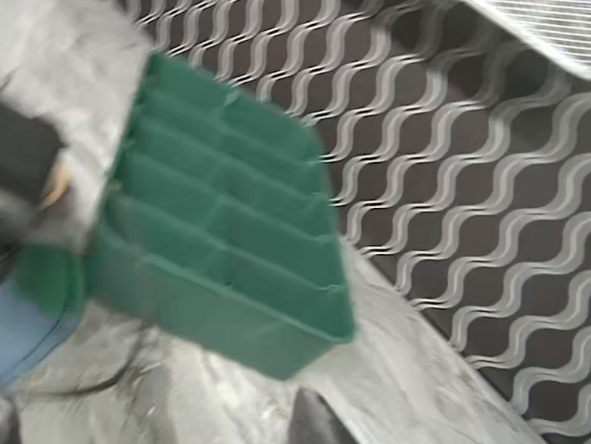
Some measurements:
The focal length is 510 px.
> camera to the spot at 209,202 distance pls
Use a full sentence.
The spot at 209,202 appears at a camera distance of 0.482 meters.
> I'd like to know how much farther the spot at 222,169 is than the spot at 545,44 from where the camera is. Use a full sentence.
Taking the spot at 545,44 as the reference, the spot at 222,169 is farther away by 0.074 meters.
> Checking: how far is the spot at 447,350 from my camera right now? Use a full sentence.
The camera depth at the spot at 447,350 is 0.674 meters.
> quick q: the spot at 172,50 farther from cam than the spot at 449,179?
yep
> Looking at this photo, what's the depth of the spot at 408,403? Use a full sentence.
The distance from the camera to the spot at 408,403 is 0.575 meters.
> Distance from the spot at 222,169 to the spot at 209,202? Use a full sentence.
Taking depth into account, the spot at 209,202 and the spot at 222,169 are 0.062 meters apart.
